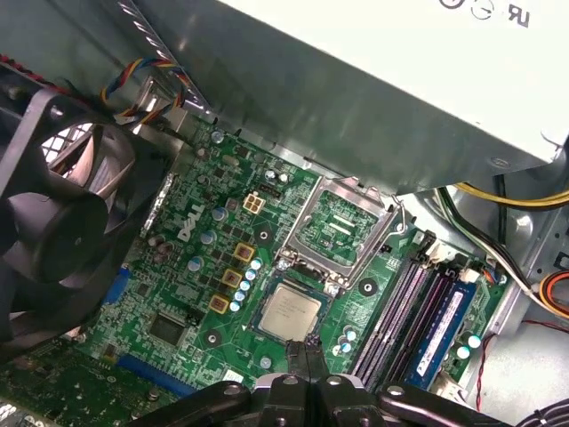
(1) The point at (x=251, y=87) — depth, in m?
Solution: About 0.144 metres from the camera.
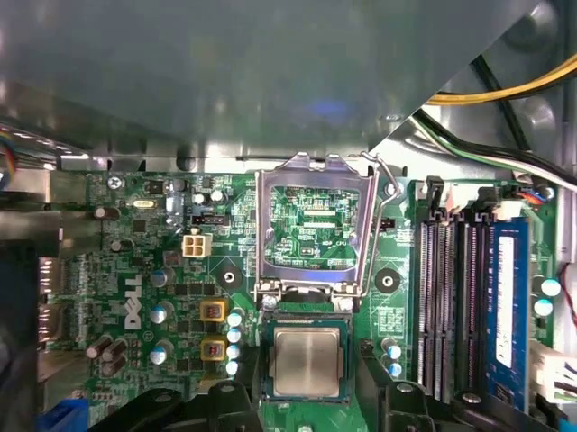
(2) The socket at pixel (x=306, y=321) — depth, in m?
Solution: About 0.165 metres from the camera.
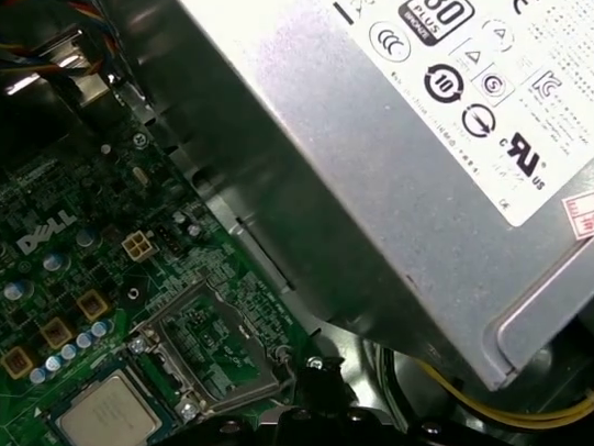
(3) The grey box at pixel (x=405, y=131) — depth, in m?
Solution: About 0.068 metres from the camera.
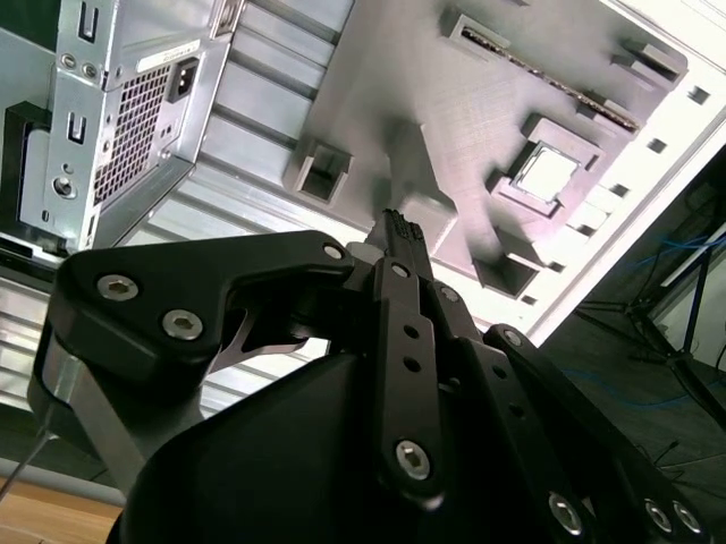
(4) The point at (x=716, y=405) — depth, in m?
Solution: About 1.017 metres from the camera.
